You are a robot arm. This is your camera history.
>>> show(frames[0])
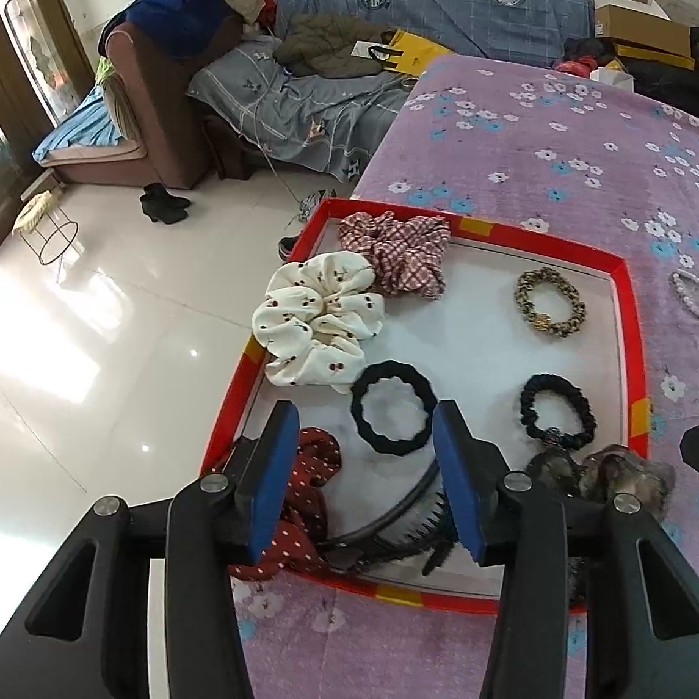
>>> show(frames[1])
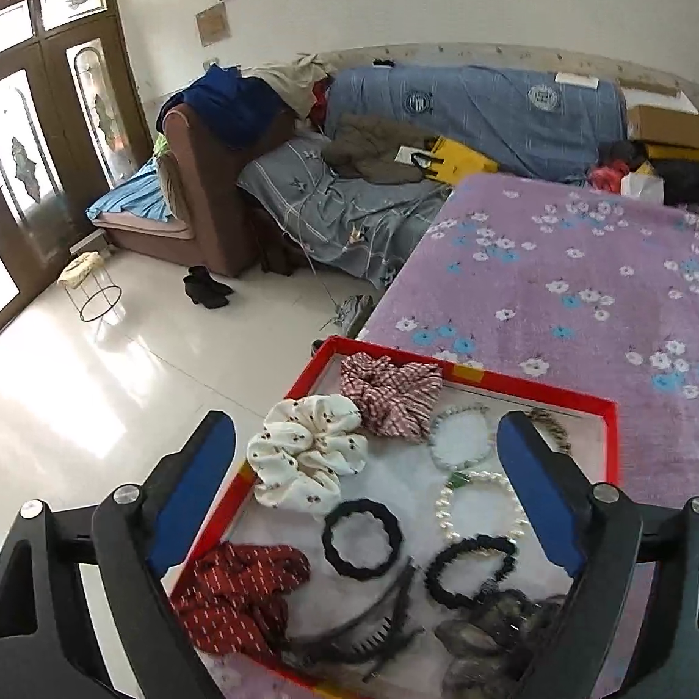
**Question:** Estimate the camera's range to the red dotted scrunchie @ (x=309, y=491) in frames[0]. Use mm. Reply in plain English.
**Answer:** 174 mm or so.

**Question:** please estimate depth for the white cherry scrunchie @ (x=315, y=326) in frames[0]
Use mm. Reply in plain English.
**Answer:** Around 232 mm.

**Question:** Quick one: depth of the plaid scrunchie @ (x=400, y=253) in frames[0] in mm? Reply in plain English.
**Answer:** It's 255 mm away.

